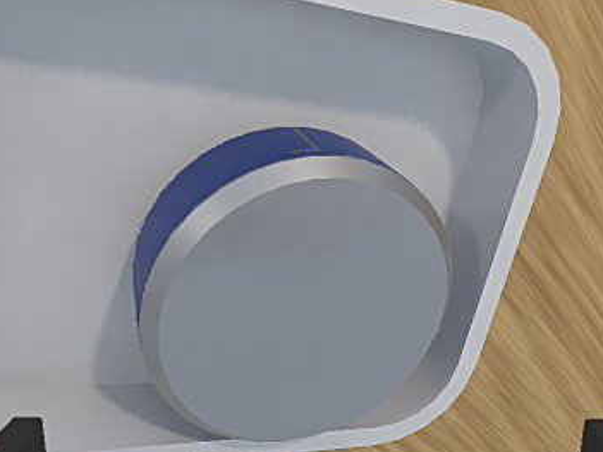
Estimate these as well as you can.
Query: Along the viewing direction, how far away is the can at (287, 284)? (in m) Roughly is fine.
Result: ~0.14 m
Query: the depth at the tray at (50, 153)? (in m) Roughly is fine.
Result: ~0.15 m
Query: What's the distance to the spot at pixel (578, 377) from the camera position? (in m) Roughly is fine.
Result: ~0.26 m
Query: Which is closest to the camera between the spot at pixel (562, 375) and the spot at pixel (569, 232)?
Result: the spot at pixel (569, 232)
